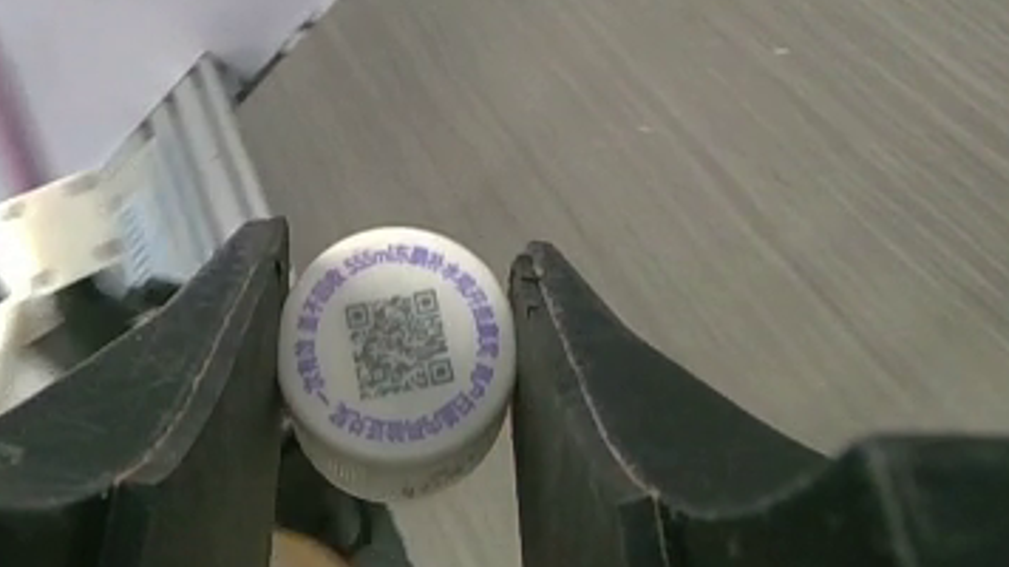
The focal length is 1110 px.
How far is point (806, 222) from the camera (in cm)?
45.8
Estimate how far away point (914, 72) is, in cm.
45.3
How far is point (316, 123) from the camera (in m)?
0.709
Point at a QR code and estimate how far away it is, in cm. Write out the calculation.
Position in the image: (401, 338)
Edges: (390, 299), (408, 390)
Size in pixels = √((408 - 390)² + (390 - 299)²) = 93 px
Physical size ≈ 1.1 cm
Distance = focal length · physical size / size in pixels = 1110 · 1.1 / 93 = 13.1 cm
